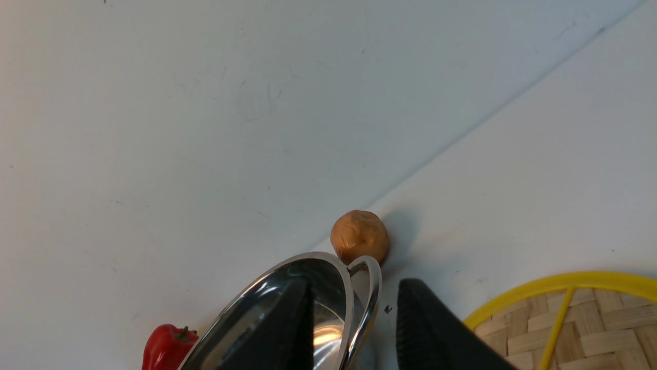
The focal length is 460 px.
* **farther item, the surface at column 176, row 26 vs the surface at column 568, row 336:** the surface at column 176, row 26
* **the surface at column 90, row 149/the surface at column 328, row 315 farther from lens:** the surface at column 90, row 149
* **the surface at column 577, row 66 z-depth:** 521 millimetres
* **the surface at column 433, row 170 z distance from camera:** 593 millimetres
